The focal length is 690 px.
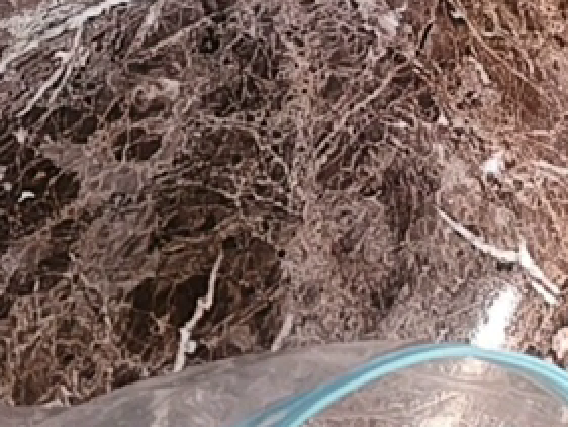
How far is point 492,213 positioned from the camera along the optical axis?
30.1 centimetres

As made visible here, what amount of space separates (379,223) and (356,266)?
0.068 feet

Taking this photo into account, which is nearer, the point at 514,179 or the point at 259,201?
the point at 259,201

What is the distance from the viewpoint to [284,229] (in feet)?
0.899

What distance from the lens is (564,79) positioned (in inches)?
13.16

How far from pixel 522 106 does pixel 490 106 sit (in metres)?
0.019

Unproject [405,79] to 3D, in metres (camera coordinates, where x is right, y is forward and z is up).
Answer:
(0.056, 0.308, 0.059)

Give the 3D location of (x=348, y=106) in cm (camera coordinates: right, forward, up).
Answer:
(2.8, 29.7, 4.6)

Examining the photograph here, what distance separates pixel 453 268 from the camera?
289mm

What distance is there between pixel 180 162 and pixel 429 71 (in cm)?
12.5

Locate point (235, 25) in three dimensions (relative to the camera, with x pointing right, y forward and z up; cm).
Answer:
(-2.0, 29.4, 8.1)

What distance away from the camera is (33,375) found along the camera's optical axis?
0.769ft

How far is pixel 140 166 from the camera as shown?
266mm

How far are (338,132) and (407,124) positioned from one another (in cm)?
3.3

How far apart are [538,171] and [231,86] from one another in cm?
14.9

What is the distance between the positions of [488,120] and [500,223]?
0.160ft

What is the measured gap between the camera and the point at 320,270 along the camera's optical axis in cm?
27.3

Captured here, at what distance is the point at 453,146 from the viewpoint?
1.000 ft

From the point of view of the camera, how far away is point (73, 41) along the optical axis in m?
0.274

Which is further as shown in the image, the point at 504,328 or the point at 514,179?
the point at 514,179
